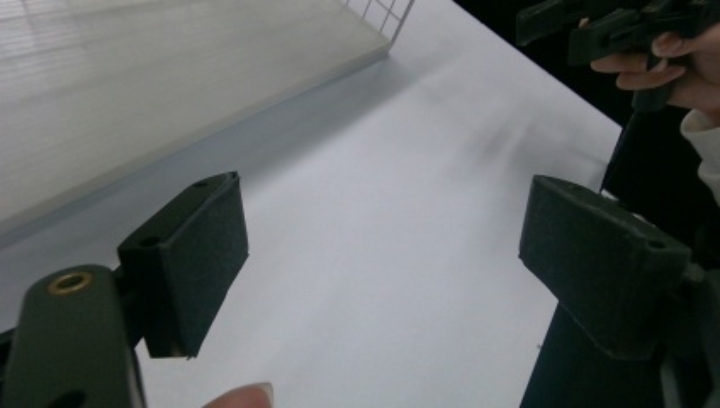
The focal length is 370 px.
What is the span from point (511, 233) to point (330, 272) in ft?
0.564

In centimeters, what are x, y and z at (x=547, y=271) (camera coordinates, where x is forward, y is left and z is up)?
(9.6, -4.9, -1.7)

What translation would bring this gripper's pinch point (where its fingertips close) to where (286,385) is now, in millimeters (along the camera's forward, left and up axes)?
(83, 43, -99)

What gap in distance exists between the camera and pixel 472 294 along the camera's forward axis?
0.266 meters

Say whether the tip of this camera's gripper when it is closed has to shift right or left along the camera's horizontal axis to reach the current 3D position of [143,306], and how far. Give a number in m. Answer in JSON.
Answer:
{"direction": "left", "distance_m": 0.047}

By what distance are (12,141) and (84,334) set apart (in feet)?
0.686

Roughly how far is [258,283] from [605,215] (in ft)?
0.598

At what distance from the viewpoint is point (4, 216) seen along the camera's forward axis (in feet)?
0.578

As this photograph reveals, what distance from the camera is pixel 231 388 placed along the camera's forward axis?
18.1 cm

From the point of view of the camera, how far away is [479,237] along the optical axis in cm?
30.1

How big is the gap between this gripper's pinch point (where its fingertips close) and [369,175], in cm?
18.8

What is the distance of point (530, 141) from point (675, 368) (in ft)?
1.260

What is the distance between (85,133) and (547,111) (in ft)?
1.570

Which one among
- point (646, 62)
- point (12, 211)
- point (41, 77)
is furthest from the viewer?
point (646, 62)

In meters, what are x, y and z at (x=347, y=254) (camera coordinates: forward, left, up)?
(0.247, 0.009, -0.033)

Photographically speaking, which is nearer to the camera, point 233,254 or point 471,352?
point 233,254

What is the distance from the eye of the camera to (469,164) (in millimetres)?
350

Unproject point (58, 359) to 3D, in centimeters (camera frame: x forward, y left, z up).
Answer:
(5.0, 4.2, -2.1)

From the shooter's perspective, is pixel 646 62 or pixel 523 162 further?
pixel 523 162

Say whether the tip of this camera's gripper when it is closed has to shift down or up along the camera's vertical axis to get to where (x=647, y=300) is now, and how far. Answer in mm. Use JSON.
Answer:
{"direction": "down", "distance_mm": 23}

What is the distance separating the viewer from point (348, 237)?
0.256 metres

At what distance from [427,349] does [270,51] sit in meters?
0.264

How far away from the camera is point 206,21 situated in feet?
1.001

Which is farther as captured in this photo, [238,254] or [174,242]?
[238,254]

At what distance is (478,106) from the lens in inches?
16.29

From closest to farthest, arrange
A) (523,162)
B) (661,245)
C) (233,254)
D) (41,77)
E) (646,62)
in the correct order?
(661,245) < (233,254) < (41,77) < (646,62) < (523,162)

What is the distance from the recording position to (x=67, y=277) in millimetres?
66
